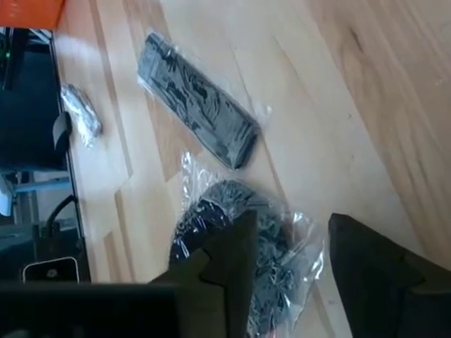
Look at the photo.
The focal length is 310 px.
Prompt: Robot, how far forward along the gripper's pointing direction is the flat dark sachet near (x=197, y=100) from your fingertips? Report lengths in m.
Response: 0.035

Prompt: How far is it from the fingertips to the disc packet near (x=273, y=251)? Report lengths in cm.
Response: 1.3

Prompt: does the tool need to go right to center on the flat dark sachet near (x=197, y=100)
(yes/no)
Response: no

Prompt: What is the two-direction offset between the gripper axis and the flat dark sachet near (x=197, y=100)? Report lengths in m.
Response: left 0.039, up 0.038

